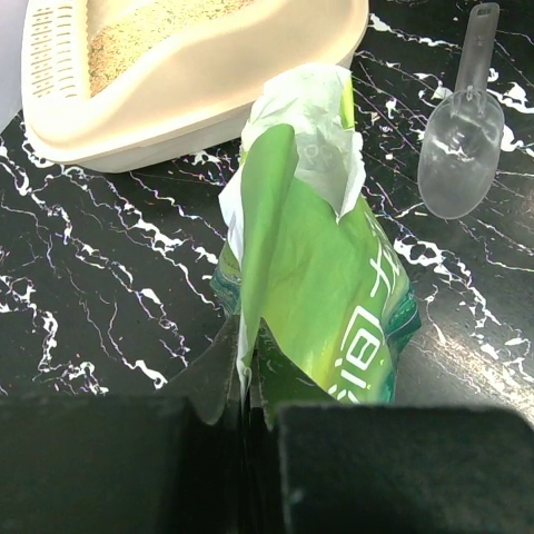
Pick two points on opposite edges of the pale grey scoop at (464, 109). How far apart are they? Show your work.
Actual size ≈ 5.5 cm
Endpoints: (439, 104), (503, 118)
Size in pixels = √((503 − 439)² + (118 − 104)²) = 66 px
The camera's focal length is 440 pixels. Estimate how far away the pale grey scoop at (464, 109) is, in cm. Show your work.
Depth = focal length × actual size / size in pixels = 440 × 5.5 / 66 = 36.7 cm
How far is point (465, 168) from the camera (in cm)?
37.3
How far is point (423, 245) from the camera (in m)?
0.382
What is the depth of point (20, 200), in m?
0.535
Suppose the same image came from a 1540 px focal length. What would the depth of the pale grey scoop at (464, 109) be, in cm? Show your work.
Depth = focal length × actual size / size in pixels = 1540 × 5.5 / 66 = 128.3 cm
